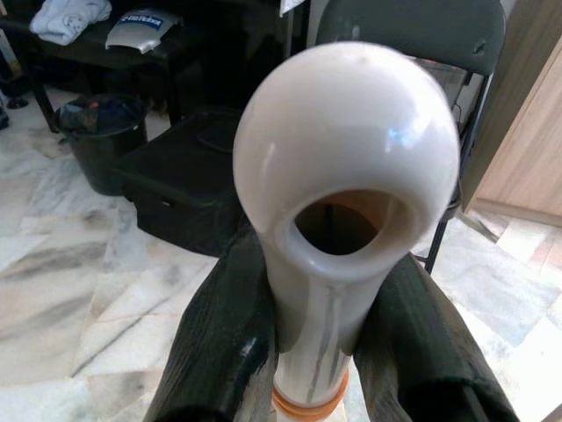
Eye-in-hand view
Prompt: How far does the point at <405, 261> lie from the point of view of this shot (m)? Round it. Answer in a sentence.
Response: The point at <405, 261> has a depth from the camera of 0.07 m.

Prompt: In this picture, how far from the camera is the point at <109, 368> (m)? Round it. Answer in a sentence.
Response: Looking through the camera, the point at <109, 368> is about 0.83 m away.

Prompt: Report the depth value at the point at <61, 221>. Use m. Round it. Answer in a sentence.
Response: The camera is separated from the point at <61, 221> by 1.13 m.

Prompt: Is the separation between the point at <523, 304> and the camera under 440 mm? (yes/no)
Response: no

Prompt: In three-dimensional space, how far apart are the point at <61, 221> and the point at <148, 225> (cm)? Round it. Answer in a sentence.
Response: The vector from the point at <61, 221> to the point at <148, 225> has a length of 30 cm.

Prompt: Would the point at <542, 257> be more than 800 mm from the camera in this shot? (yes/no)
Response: yes

